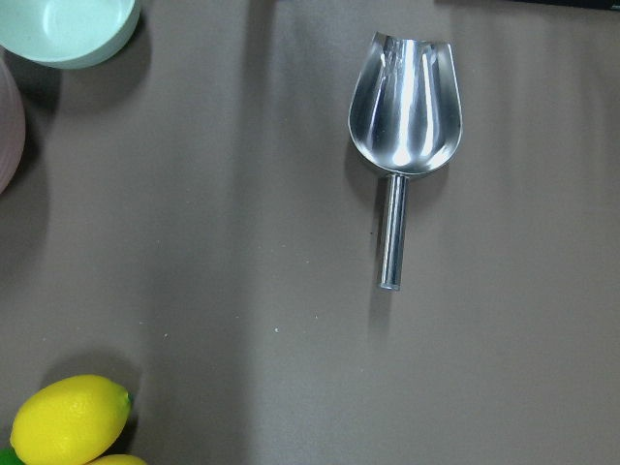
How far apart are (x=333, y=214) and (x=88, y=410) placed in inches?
9.90

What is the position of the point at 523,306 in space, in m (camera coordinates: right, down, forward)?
(0.191, 0.068, 0.404)

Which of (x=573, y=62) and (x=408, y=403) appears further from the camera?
(x=573, y=62)

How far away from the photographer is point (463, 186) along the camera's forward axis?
412 mm

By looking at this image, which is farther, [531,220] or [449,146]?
[531,220]

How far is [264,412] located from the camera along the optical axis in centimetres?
39.1

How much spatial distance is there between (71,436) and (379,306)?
263mm

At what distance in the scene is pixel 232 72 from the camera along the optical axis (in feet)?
1.366

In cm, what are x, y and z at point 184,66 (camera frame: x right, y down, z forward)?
(-11.8, -15.3, 41.6)

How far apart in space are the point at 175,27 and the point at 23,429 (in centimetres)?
36.0

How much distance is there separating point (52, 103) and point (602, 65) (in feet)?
1.691

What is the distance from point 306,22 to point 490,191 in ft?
0.765

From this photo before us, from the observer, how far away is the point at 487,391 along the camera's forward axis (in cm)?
39.7

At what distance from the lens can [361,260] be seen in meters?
0.404

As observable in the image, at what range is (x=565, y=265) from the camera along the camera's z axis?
0.408 m

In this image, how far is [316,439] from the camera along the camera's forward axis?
0.390 meters

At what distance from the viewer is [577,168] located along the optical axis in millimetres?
416

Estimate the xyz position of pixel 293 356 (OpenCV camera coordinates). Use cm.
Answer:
(-1.6, 11.0, 39.6)

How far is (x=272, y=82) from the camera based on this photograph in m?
0.416

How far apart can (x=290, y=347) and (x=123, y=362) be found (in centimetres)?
14.6

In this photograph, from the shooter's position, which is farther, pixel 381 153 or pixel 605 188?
pixel 605 188
